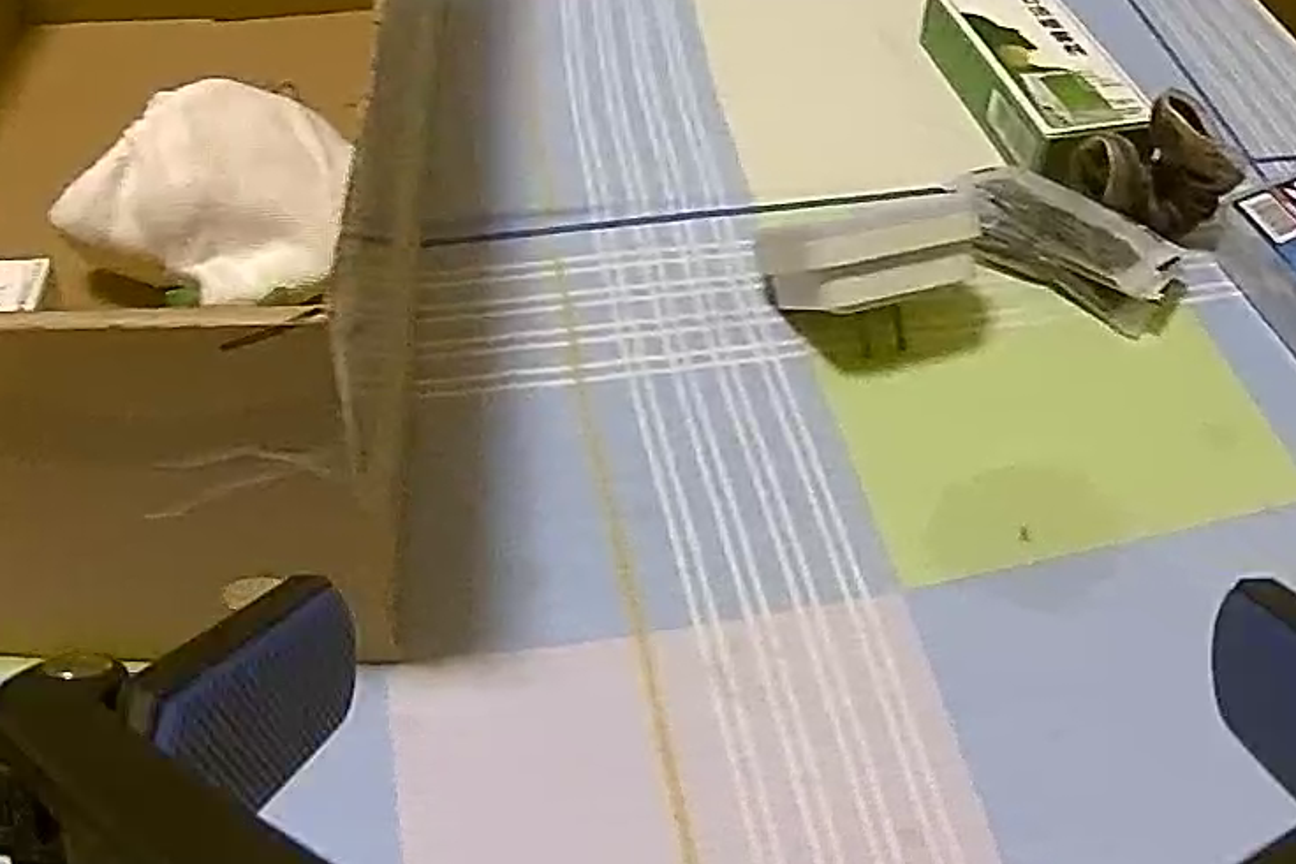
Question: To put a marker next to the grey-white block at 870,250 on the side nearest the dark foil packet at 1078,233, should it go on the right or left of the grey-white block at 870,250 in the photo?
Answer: Right.

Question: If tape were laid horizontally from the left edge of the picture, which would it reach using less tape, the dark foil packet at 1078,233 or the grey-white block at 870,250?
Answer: The grey-white block.

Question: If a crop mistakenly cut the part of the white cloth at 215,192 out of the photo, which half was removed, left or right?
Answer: Left.

